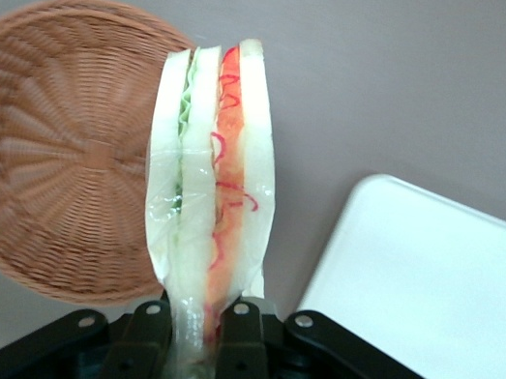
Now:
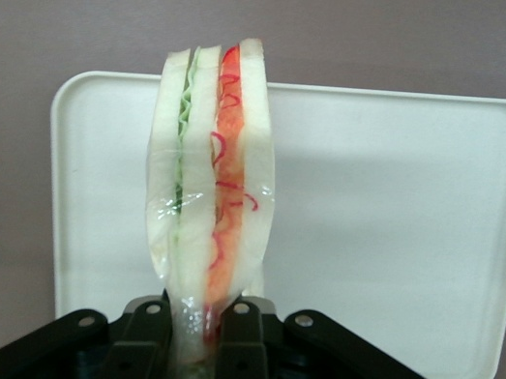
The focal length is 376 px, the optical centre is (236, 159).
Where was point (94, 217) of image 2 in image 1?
[341, 263]
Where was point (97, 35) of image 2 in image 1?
[395, 148]
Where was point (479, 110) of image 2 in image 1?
out of view
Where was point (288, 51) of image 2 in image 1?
out of view
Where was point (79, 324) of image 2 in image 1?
on the gripper
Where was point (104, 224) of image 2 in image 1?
[345, 270]
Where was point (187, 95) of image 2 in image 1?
moved
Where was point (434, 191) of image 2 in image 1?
out of view
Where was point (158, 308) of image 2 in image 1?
on the gripper
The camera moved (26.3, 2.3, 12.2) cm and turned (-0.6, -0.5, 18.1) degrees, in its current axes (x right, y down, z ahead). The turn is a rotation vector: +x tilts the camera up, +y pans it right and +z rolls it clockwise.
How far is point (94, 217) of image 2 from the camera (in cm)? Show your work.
Same point in image 1: (341, 263)
Lens distortion: small
Corrected for the turn = (341, 263) rotated by (0.6, 0.5, -18.1) degrees = (371, 221)
Shift in x = 371 - 94 = 277 px
Pixels from centre = 371 - 236 = 135 px
Depth = (focal length * move right - pixels from centre * move ahead) / shift = (376 * 26.3 - 135 * 12.2) / 277 = (9888.8 - 1647) / 277 = 8241.8 / 277 = 29.8 cm
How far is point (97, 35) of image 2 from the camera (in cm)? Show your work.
Same point in image 1: (395, 148)
Lens distortion: small
Corrected for the turn = (395, 148) rotated by (0.6, 0.5, -18.1) degrees = (387, 94)
Shift in x = 387 - 97 = 290 px
Pixels from centre = 387 - 236 = 151 px
Depth = (focal length * move right - pixels from centre * move ahead) / shift = (376 * 26.3 - 151 * 12.2) / 290 = (9888.8 - 1842.2) / 290 = 8046.6 / 290 = 27.7 cm
